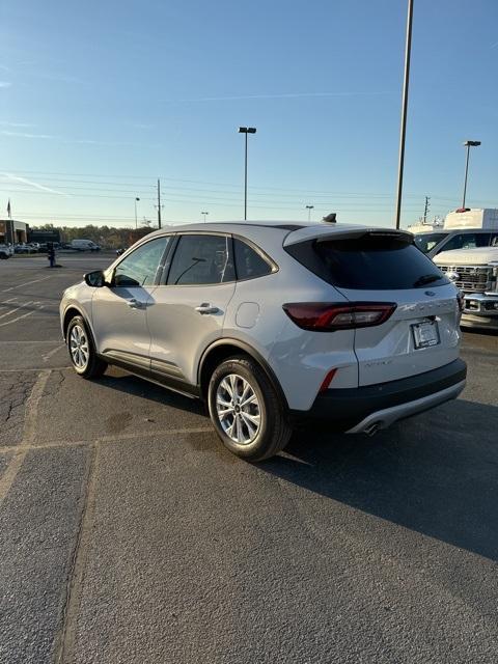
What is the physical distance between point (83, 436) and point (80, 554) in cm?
163

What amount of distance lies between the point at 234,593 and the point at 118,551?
70 cm

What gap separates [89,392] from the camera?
532cm

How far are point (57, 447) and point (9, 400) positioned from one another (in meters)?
1.44

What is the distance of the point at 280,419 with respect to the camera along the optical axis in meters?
3.39

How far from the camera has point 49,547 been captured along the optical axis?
2686 millimetres

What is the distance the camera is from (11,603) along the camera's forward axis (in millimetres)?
2277

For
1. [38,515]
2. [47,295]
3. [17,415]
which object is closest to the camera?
[38,515]

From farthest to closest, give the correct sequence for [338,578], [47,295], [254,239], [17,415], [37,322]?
[47,295]
[37,322]
[17,415]
[254,239]
[338,578]

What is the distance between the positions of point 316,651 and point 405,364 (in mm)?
1880

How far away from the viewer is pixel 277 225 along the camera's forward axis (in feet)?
12.3

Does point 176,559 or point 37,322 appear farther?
point 37,322

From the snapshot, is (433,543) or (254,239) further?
(254,239)

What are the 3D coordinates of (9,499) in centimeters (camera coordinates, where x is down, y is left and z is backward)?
(106, 151, -318)

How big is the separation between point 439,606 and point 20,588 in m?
1.95

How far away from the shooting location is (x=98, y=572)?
2.49 m

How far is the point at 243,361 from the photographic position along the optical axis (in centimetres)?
355

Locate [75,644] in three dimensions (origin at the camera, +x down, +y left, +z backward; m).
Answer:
(1.27, 0.71, -2.05)

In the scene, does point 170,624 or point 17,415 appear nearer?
point 170,624

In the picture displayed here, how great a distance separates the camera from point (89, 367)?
5.65m

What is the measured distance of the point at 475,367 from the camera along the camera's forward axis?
21.1 ft

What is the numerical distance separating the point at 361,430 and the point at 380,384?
319 millimetres

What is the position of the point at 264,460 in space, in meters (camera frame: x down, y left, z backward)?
(0.94, -0.11, -3.69)
